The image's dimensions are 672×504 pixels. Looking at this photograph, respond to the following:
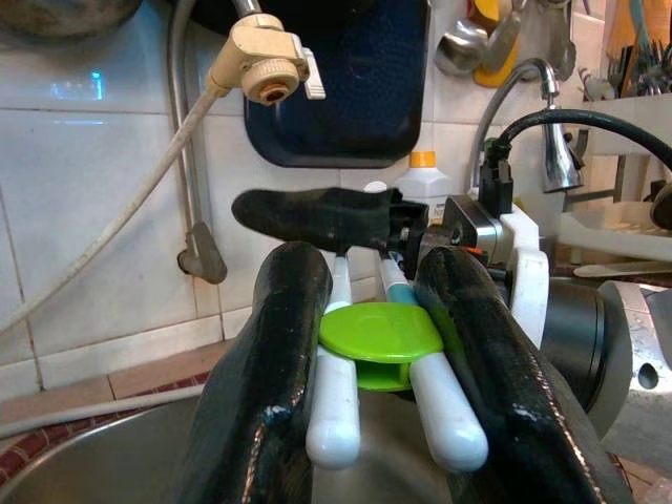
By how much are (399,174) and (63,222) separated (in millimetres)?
425

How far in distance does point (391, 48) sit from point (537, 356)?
21.79 inches

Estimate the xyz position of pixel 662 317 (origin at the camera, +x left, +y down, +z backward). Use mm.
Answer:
(-104, 22, -133)

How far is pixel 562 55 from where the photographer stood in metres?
0.782

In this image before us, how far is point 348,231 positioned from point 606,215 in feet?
2.660

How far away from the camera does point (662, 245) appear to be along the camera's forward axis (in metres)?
0.669

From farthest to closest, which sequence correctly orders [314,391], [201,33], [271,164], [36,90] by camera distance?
[271,164] → [201,33] → [36,90] → [314,391]

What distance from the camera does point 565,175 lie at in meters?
0.522

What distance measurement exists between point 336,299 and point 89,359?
43.1cm

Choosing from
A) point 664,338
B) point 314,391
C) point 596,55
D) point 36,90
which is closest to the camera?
point 314,391

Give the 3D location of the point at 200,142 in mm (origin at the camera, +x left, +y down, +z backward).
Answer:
(149, -116, -462)

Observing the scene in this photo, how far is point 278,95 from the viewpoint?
31.2cm

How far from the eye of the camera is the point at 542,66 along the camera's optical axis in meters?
0.553

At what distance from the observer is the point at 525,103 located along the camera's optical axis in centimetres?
77.6

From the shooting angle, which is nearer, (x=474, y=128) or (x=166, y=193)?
(x=166, y=193)

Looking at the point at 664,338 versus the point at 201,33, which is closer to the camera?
the point at 664,338

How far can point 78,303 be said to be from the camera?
42.0cm

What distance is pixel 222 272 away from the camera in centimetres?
43.2

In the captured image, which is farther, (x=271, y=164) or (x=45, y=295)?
(x=271, y=164)

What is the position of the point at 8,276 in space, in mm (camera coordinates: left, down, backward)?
(299, 26, -384)

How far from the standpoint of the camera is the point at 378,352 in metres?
0.075

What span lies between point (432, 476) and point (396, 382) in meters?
0.463

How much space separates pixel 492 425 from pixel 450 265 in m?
0.039
